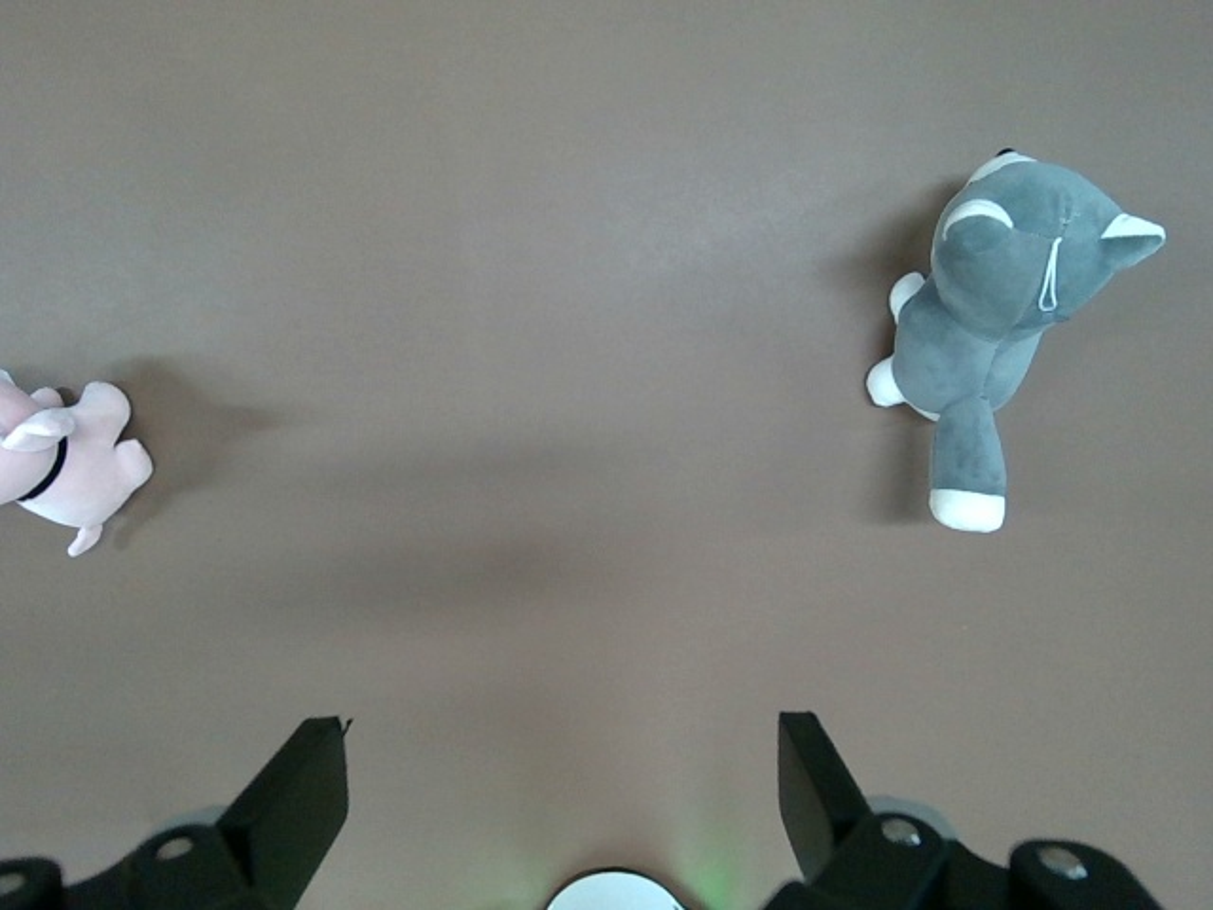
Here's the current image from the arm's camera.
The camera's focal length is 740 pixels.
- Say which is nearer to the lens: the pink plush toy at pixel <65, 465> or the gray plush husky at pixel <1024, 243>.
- The gray plush husky
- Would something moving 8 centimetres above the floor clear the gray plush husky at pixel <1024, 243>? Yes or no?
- No
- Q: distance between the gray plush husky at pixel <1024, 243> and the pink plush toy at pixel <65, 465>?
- 71.0 centimetres
